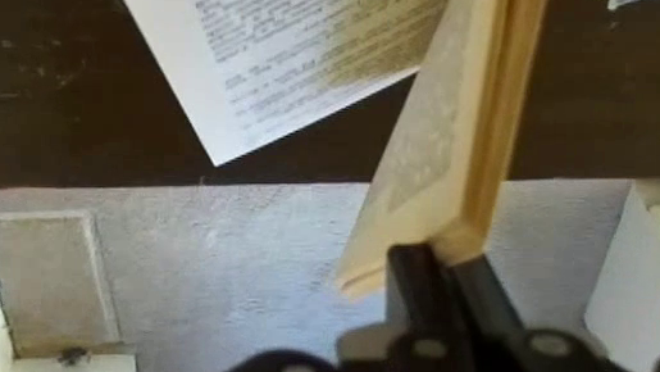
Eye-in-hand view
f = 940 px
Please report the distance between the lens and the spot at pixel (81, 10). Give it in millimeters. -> approx. 345 mm
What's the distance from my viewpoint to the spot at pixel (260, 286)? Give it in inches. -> approx. 61.8 in
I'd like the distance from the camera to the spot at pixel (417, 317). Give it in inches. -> approx. 5.6 in
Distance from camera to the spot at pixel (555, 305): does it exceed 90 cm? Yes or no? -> yes
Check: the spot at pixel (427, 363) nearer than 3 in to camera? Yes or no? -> no
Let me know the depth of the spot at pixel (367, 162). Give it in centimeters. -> approx. 40.3 cm
